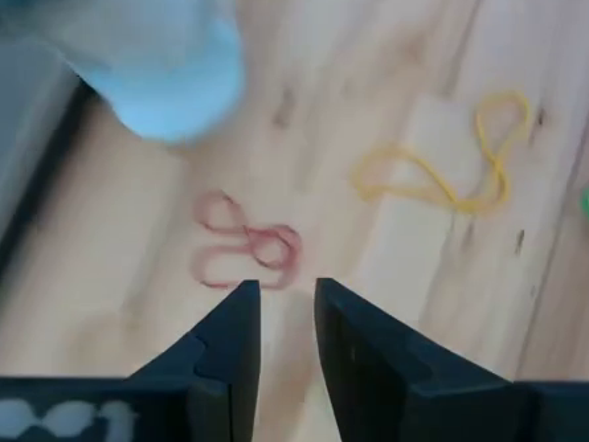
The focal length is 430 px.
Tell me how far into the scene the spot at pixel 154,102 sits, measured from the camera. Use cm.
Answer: approximately 29.9 cm
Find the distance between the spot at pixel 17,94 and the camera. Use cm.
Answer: approximately 32.5 cm
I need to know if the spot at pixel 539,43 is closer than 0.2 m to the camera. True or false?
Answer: false
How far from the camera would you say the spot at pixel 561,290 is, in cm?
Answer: approximately 24.5 cm
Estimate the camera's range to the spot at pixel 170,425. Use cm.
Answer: approximately 3.5 cm
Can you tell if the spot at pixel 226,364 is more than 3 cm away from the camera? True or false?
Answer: true
